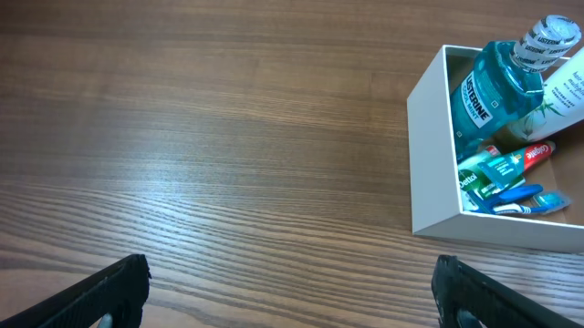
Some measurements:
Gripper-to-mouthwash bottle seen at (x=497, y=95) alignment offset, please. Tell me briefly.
Just 18.9 centimeters to the right and 1.1 centimeters up.

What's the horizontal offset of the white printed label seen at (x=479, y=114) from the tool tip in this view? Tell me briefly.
19.0 centimeters to the right, approximately.

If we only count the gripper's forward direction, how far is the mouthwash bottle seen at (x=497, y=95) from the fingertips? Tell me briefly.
It's 19.9 centimeters.

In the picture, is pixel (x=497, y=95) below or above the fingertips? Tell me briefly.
In the picture, pixel (x=497, y=95) is above the fingertips.

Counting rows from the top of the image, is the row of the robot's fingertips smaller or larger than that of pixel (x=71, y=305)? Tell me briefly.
The row number is smaller for the robot's fingertips.

